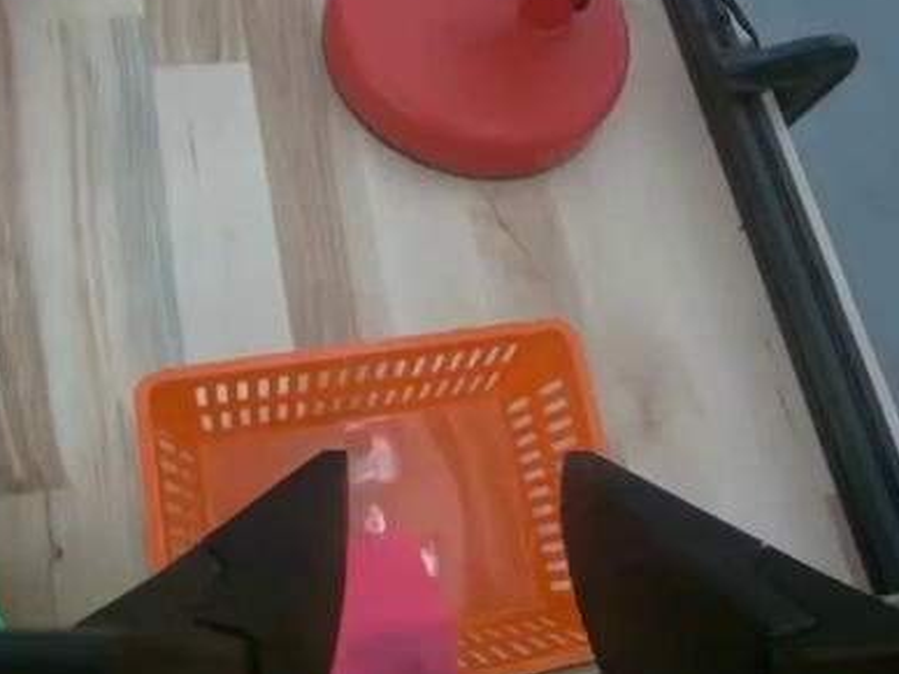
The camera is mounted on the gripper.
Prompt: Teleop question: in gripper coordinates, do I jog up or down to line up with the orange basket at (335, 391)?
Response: down

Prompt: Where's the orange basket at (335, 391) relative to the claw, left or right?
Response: left

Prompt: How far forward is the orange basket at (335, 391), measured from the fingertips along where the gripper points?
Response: ~15.9 cm

